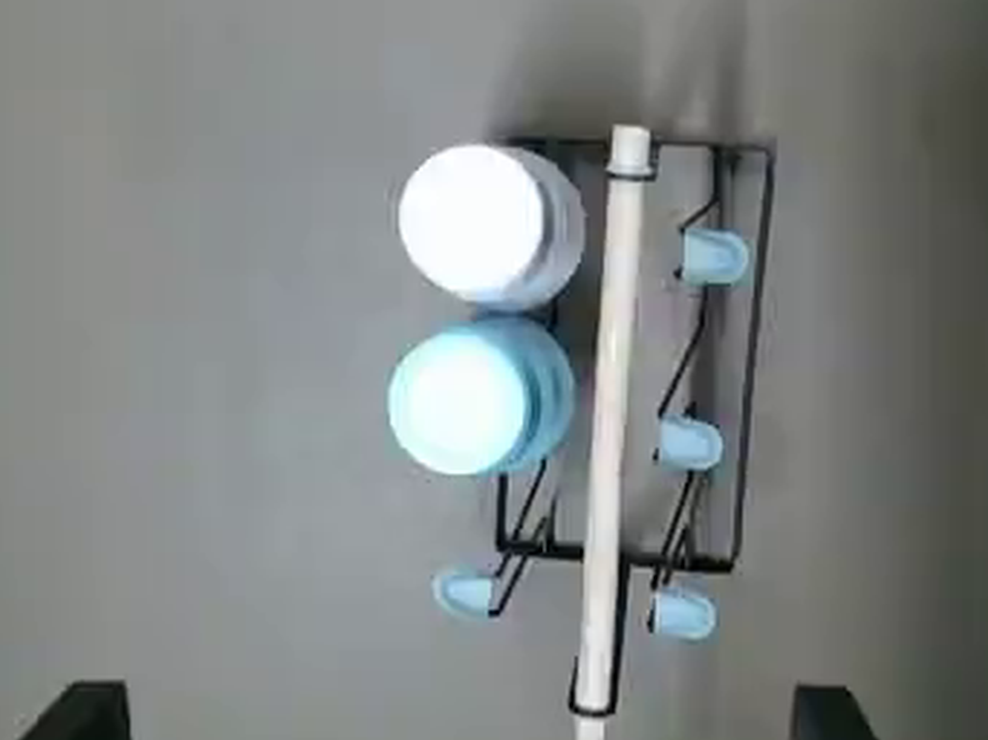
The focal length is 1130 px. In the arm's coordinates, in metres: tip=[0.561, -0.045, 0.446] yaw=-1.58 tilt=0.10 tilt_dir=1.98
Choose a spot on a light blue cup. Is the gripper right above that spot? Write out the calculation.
Light blue cup: at (481, 394)
Spot straight below the gripper: (601, 292)
Offset right in the image ≈ -0.040 m
Offset up in the image ≈ -0.019 m
Image right, in the arm's axes = (cos(yaw), sin(yaw)) = (cos(-1.58), sin(-1.58)) = (-0.009, -1.000)
Image up, in the arm's axes = (-sin(yaw), cos(yaw)) = (1.000, -0.009)
Move = offset right × image right + offset up × image up = -0.040 × (-0.009, -1.000) + (-0.019) × (1.000, -0.009) = (-0.019, 0.040) m
Goal = tip + move = (0.561, -0.045) + (-0.019, 0.040) = (0.542, -0.005) m
Distance to move = √((-0.019)² + 0.040²) = 0.044 m
Lined up (within 0.02 m)? 0.044 ≥ 0.02, so no
